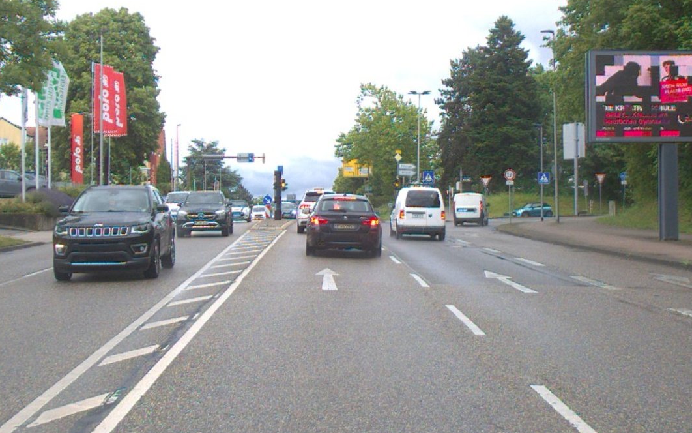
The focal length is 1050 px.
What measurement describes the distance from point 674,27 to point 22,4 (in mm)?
26040

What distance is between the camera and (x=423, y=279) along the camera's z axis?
19158 mm

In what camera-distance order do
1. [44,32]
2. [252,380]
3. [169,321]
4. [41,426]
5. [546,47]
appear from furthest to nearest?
[546,47], [44,32], [169,321], [252,380], [41,426]

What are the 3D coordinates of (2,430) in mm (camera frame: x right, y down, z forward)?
(-2179, 1292, 6722)

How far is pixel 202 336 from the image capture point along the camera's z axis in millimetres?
11078

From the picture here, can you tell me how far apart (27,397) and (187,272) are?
12241mm

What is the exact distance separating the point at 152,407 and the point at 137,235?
11.5 meters

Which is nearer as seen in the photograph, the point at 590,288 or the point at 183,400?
the point at 183,400

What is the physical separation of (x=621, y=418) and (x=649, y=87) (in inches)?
1085

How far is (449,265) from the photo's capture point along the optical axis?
23763mm

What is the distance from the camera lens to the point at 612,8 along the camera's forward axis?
4477 centimetres

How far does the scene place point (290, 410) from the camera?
748cm

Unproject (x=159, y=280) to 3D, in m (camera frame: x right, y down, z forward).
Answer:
(-3.28, 1.07, 18.60)

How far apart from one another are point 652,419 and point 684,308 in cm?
770

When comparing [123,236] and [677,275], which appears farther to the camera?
[677,275]

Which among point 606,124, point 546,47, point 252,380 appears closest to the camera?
point 252,380

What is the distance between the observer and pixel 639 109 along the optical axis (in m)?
33.4

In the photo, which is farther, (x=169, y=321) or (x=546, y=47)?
(x=546, y=47)

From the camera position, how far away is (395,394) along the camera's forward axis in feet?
26.7

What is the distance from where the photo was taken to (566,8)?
55285 mm

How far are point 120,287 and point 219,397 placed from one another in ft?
34.0

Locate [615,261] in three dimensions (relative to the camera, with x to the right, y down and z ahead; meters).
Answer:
(6.60, 1.05, 25.79)

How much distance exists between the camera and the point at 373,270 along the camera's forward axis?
70.4ft
